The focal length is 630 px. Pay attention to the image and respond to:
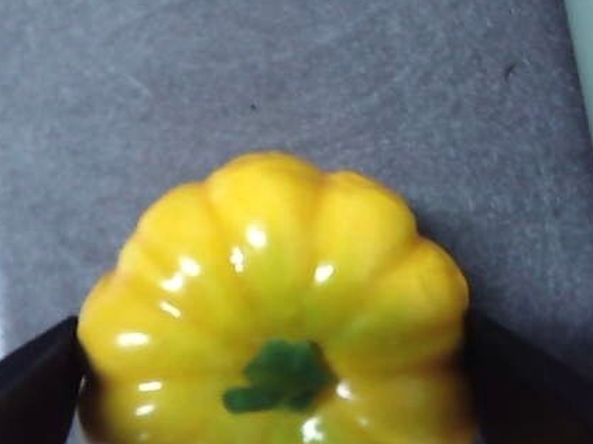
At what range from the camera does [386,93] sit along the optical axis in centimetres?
16.8

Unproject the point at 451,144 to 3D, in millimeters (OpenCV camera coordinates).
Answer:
(40, -20, 167)

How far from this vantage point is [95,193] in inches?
6.49

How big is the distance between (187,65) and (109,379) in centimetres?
9.4

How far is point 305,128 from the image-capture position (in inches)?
6.59

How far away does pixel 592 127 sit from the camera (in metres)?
0.150

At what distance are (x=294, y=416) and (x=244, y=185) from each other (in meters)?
0.039

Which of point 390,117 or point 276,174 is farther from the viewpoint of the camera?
point 390,117

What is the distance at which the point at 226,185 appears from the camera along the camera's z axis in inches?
4.39

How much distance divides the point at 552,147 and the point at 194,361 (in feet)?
0.373

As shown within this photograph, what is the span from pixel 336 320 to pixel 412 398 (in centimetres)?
1.7

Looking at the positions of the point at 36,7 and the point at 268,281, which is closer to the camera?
the point at 268,281

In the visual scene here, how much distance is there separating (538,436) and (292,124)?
0.098m

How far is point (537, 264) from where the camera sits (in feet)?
0.540

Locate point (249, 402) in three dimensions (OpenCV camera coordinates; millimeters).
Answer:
(-7, 28, 100)

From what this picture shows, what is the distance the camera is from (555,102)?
0.169 metres

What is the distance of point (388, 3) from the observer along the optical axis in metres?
0.171

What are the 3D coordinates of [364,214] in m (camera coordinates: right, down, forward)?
(0.012, -0.001, 0.110)

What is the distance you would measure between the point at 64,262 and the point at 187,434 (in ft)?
0.260

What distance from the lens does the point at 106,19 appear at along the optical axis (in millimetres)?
169
